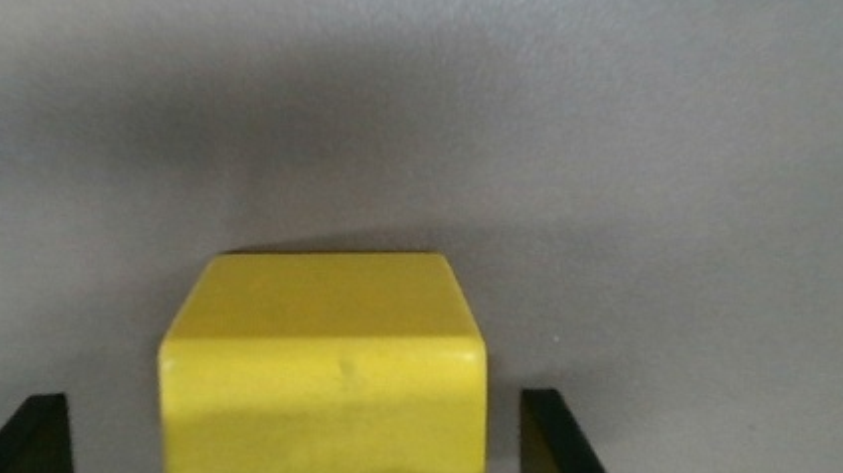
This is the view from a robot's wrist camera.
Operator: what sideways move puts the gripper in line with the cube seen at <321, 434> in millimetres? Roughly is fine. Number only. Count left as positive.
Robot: -6
